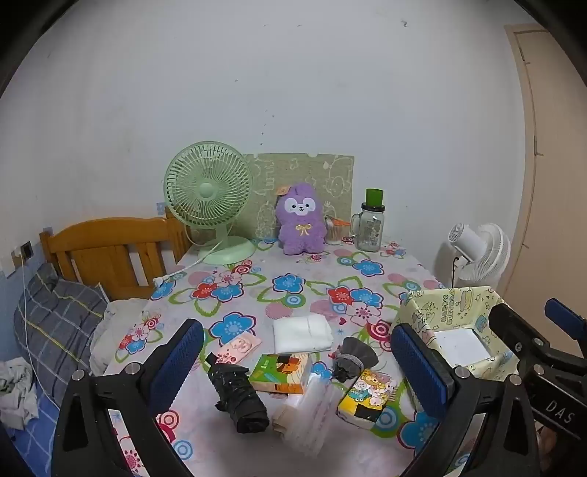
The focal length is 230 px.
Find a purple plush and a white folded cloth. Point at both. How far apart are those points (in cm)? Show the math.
Purple plush: pixel (301, 220), depth ≈ 63.0 cm
White folded cloth: pixel (303, 332), depth ≈ 33.7 cm
Difference across the image ≈ 21.8 cm
Depth difference = 63.0 − 33.7 = 29.3 cm
Straight-line distance = √(difference across the image² + depth difference²) = √(21.8² + 29.3²) = 36.5 cm
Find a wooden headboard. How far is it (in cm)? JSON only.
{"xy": [109, 253], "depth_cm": 67.8}
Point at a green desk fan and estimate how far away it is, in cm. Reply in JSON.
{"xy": [207, 195], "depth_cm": 46.3}
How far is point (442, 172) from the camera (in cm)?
71.1
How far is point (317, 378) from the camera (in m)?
0.260
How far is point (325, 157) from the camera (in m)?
0.674
